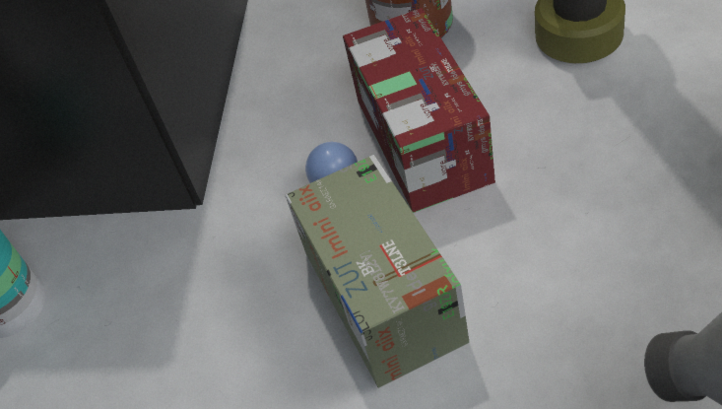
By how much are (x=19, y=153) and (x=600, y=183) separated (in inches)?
17.07

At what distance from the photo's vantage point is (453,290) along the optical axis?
1.832 feet

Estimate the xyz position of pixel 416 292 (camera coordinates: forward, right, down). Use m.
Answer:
(0.559, 0.034, 0.053)

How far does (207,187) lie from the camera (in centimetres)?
74.1

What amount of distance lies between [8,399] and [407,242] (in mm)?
304

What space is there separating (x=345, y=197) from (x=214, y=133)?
197 millimetres

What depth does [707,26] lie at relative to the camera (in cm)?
76.3

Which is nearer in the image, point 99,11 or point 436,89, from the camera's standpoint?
point 99,11

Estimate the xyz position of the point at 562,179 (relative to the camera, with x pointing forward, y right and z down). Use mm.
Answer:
(685, 151, -18)

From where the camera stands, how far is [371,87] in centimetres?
67.6

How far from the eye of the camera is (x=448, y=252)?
2.166 feet

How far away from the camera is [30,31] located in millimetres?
596

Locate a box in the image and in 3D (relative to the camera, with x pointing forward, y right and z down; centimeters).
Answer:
[421, 109], at (65.2, 4.3, -6.7)

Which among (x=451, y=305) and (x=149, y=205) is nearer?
(x=451, y=305)

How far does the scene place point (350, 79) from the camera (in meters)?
0.795

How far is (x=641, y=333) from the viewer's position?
593 mm

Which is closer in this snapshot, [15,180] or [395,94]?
[395,94]

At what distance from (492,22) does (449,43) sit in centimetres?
4.5
